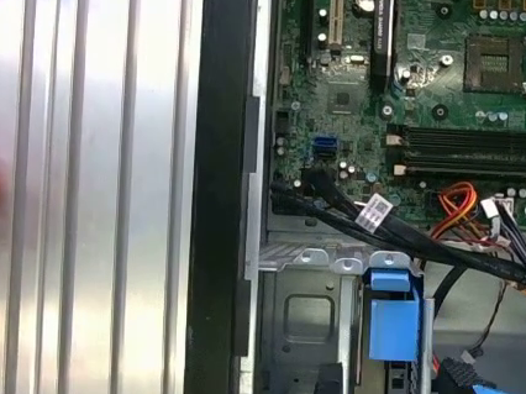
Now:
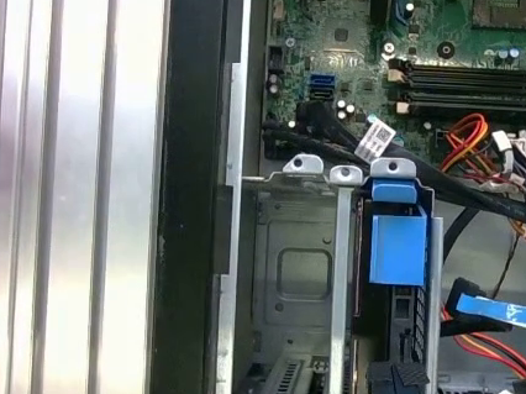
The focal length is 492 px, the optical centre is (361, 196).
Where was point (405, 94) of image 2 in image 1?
[402, 156]
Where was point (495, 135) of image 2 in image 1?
[484, 203]
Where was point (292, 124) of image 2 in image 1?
[297, 183]
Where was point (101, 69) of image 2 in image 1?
[120, 127]
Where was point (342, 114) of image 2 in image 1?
[344, 174]
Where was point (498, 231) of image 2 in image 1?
[487, 278]
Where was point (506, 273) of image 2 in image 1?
[496, 316]
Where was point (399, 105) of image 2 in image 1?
[396, 167]
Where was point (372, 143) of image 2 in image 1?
[371, 214]
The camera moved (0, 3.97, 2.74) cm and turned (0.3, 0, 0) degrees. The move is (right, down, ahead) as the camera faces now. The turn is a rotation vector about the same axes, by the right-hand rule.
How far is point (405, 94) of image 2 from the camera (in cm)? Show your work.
Match in image 1: (402, 156)
Lens distortion: small
With the camera's turn undone = (402, 156) rotated by (-0.3, 0, 0) degrees = (402, 159)
Parallax in y = 159 − 94 = 65 px
Pixels from centre = 159 − 196 = -37 px
Depth = (focal length × move down − pixels from centre × move ahead) / parallax = (492 × 3.97 − (-37) × 2.74) / 65 = (1953.24 − (-101.38)) / 65 = 2054.62 / 65 = 31.6 cm
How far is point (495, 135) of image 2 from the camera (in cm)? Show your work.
Match in image 1: (484, 203)
Lens distortion: small
With the camera's turn undone = (484, 203) rotated by (-0.3, 0, 0) degrees = (484, 206)
Parallax in y = 206 − 135 = 71 px
Pixels from centre = 206 − 196 = 10 px
Depth = (focal length × move down − pixels from centre × move ahead) / parallax = (492 × 3.97 − 10 × 2.74) / 71 = (1953.24 − 27.4) / 71 = 1925.84 / 71 = 27.1 cm
